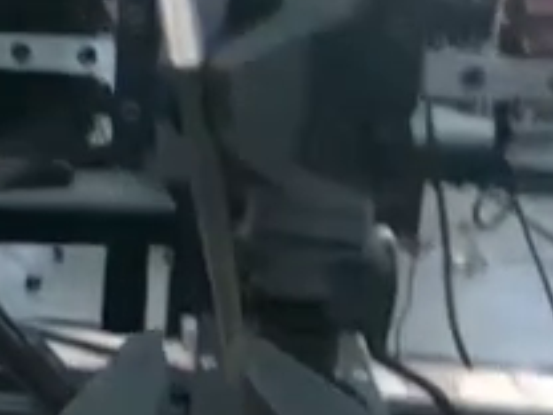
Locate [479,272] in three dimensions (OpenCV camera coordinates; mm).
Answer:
(830, 277, 3870)

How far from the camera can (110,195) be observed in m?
0.88

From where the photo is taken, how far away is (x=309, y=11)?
0.21 metres

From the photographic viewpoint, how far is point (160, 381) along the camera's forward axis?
0.09 metres

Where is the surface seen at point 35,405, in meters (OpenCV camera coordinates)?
(-0.151, 0.125, 0.524)

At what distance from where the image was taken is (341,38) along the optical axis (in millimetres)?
212

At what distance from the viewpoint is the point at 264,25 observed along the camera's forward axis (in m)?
0.20

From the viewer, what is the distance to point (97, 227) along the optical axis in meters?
0.88

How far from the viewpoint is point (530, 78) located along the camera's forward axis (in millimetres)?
228

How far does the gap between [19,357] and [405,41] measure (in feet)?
1.21

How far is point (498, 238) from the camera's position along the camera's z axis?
13.744 ft

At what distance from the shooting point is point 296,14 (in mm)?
205

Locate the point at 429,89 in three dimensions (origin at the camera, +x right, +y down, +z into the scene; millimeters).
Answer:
(37, -29, 227)
